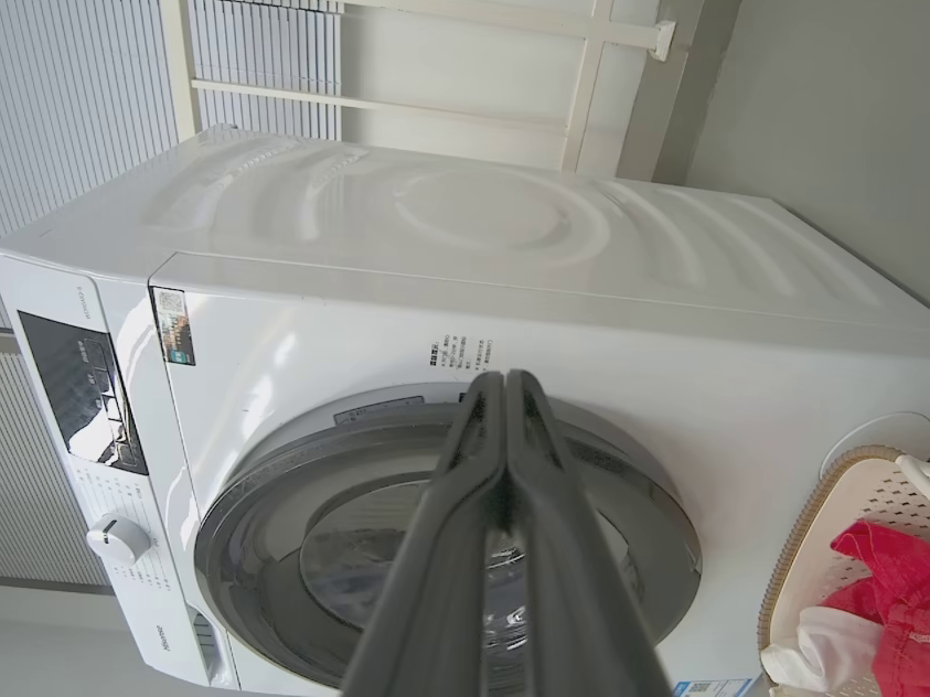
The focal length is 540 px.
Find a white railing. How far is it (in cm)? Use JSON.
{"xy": [594, 28], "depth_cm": 100.0}
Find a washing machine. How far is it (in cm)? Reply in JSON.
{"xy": [270, 296], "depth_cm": 37.9}
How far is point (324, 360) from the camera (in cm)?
40.2
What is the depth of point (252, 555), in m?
0.471
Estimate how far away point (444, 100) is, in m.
1.125
